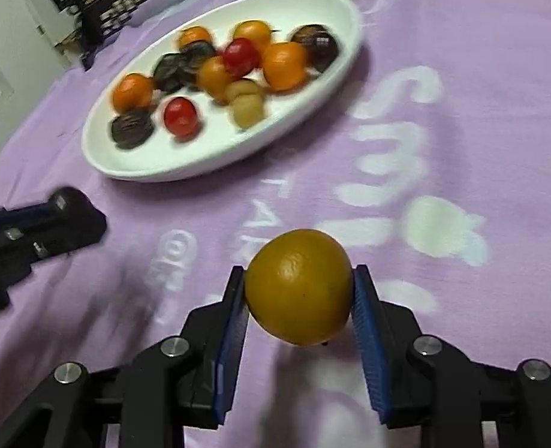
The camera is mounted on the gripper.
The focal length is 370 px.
### Of pixel (84, 102) and pixel (220, 224), which is a longer way from the camera?
pixel (84, 102)

### Who's closer to the camera, pixel (162, 164) or pixel (421, 178)?
pixel (421, 178)

### From pixel (60, 18), how far is pixel (251, 342) (cm)? Number only.
173.3

### I'd like the distance from the camera to pixel (60, 18). Report lengths in cm. Number only.
125.2

### Say whether pixel (251, 342) sits closer to the lens than pixel (108, 45) does. Reply YES or NO.
YES

